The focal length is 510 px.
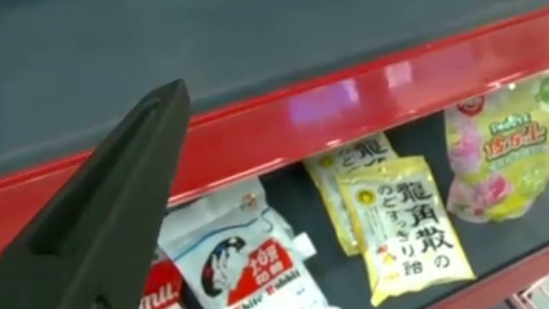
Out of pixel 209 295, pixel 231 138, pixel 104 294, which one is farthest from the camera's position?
pixel 209 295

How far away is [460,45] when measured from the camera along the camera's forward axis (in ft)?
0.914

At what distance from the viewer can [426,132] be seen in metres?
0.760

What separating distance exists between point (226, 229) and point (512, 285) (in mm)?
372

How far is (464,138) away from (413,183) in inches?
5.11

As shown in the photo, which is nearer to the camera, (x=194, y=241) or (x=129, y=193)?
(x=129, y=193)

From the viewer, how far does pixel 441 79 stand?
0.284 meters

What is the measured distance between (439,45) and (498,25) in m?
0.042

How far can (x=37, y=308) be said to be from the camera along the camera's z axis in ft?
0.249

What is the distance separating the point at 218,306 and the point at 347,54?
0.406m

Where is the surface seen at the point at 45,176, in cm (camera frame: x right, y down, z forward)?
(-10.2, 1.0, 25.0)

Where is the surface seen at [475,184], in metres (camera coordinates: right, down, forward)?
(0.252, 0.039, 0.609)

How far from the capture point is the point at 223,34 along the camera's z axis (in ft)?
0.971

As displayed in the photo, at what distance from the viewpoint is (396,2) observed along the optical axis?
11.74 inches

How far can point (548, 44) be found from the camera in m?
0.297

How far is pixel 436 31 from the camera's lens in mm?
276

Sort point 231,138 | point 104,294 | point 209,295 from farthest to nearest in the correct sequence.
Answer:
point 209,295
point 231,138
point 104,294

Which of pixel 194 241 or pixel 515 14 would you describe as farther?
pixel 194 241

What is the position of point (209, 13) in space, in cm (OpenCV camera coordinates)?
(-3.8, -8.6, 31.4)

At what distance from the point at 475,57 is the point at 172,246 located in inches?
17.75

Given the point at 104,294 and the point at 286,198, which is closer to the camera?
the point at 104,294

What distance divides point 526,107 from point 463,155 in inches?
3.66

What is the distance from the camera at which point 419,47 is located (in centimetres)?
27.4
